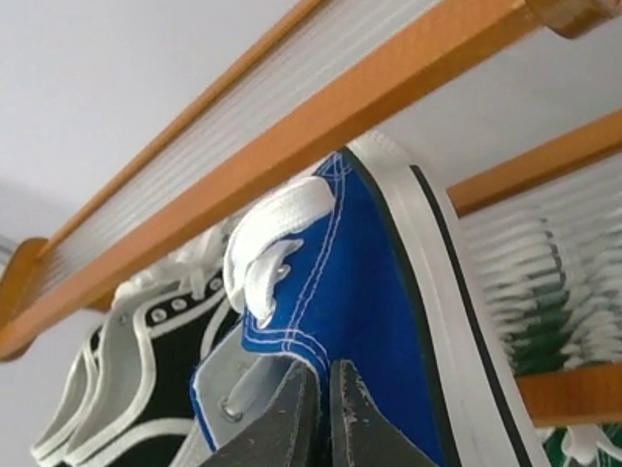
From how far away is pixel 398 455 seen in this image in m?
0.085

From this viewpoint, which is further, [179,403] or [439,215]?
[179,403]

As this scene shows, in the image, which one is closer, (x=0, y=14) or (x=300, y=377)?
(x=300, y=377)

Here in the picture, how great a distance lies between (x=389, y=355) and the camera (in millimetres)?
153

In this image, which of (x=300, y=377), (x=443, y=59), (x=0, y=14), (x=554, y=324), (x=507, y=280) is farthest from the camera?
(x=0, y=14)

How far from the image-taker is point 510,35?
139mm

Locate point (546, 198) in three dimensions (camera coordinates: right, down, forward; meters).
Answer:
(0.154, -0.023, 0.395)

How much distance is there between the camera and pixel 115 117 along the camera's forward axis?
53.3 centimetres

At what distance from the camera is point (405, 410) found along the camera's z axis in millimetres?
145

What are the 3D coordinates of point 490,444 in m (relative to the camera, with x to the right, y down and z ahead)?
(0.043, 0.051, 0.141)

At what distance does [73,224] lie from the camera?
44.1 centimetres

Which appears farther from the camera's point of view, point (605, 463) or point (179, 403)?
point (179, 403)

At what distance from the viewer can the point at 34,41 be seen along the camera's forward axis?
477 millimetres

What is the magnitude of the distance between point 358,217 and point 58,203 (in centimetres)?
62.5

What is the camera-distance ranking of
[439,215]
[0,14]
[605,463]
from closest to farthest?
[439,215], [605,463], [0,14]

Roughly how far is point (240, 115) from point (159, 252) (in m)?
0.069

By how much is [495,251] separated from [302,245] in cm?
26.4

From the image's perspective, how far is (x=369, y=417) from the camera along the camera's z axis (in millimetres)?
100

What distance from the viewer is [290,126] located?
203 millimetres

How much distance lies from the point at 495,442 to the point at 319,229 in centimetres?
7.7

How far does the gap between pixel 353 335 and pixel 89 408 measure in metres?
0.289

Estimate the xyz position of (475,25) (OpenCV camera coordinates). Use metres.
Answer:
(0.038, -0.047, 0.142)

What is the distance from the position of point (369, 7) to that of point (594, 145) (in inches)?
5.39
